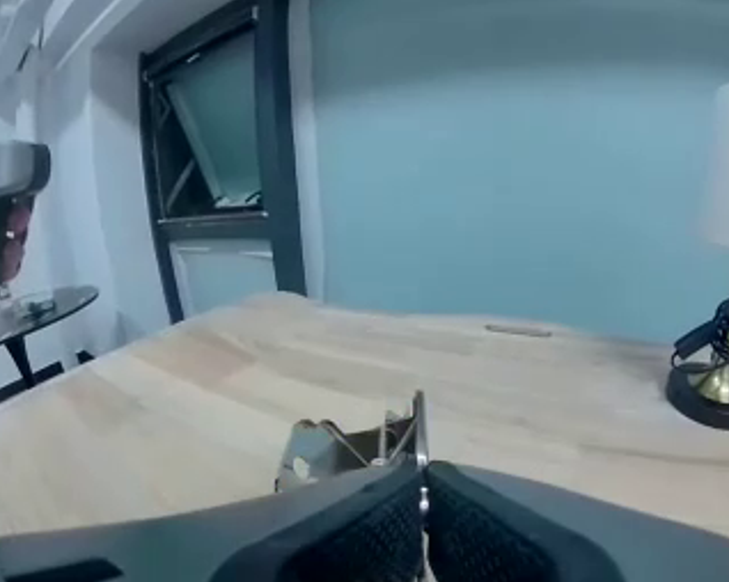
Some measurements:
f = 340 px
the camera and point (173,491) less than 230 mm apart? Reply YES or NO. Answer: NO
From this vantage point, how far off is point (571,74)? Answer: 699 mm
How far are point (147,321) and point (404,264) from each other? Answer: 1444 mm
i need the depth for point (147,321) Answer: 1740 mm
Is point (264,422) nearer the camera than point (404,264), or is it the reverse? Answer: point (264,422)
